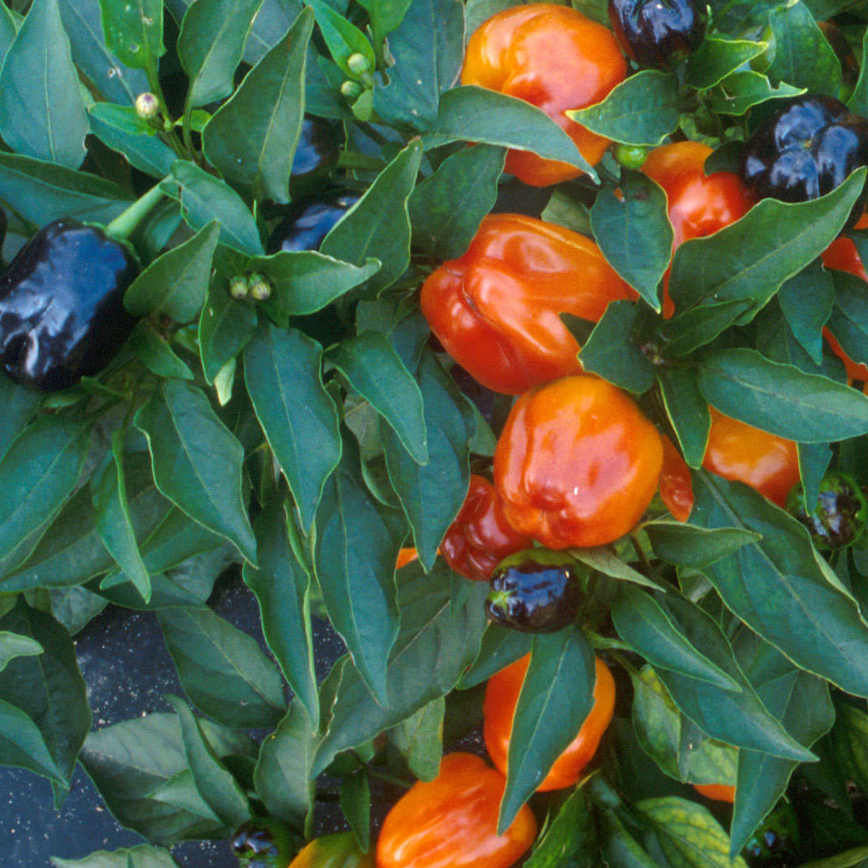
* **the ripening pepper at [520, 301] z-depth:** 409 millimeters.
* **the ripening pepper at [520, 301] - width:** 50 millimeters.
